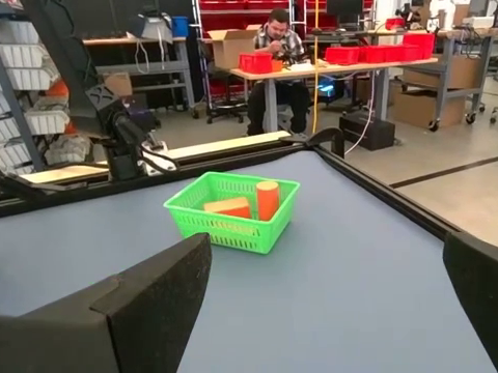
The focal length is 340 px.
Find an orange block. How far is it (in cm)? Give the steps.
Position in the image: (234, 207)
Endpoints: (203, 207), (249, 207)
Span in pixels = 249 − 203 = 46 px
Real span ≈ 6.3 cm
Depth = focal length × real span / span in pixels = 340 × 6.3 / 46 = 46.6 cm
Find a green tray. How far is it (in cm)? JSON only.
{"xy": [248, 234], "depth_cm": 40.0}
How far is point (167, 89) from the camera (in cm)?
396.6
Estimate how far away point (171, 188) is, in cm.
58.8
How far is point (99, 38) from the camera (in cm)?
353.5
